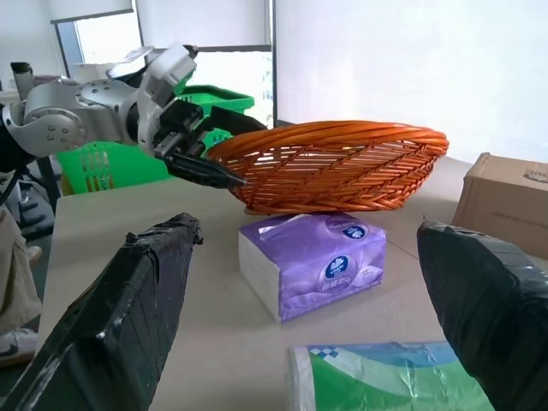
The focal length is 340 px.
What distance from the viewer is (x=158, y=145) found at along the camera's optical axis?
1.022 ft

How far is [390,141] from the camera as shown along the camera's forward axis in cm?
31.4

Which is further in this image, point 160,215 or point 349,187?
point 160,215

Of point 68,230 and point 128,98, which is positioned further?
point 68,230

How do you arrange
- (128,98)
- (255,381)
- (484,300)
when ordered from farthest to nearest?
(128,98) → (255,381) → (484,300)

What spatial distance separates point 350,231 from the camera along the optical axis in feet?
1.005

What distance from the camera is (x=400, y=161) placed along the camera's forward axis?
0.333m

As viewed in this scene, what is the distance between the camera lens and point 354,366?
0.646ft

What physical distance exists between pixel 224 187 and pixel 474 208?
28.5 centimetres

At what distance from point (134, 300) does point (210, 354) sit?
0.229 meters

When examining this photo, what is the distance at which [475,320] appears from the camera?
72 millimetres

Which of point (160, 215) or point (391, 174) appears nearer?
point (391, 174)

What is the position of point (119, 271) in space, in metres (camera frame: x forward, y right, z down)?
(0.066, -0.030, 0.013)

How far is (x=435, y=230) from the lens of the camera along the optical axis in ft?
0.294

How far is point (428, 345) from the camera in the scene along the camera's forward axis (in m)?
0.215

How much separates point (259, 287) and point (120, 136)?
20.5 centimetres

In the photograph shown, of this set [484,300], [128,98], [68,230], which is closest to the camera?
[484,300]

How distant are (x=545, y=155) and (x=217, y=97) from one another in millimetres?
689

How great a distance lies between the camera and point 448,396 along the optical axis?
0.618ft

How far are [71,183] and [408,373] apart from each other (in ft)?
2.011

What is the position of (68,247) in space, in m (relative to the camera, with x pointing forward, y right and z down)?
(0.406, -0.244, 0.050)

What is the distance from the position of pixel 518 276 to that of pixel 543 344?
12 mm

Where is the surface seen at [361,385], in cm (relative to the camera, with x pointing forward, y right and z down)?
(19.0, 5.2, 10.2)
